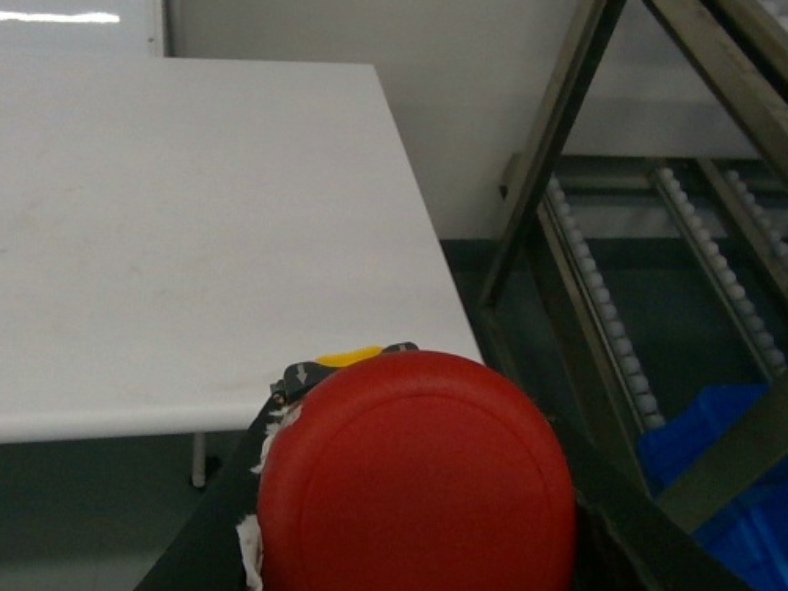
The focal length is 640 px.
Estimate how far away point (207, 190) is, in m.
0.579
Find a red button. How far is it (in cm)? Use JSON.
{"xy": [413, 494], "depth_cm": 6.7}
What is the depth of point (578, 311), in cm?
113.1
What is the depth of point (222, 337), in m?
0.463
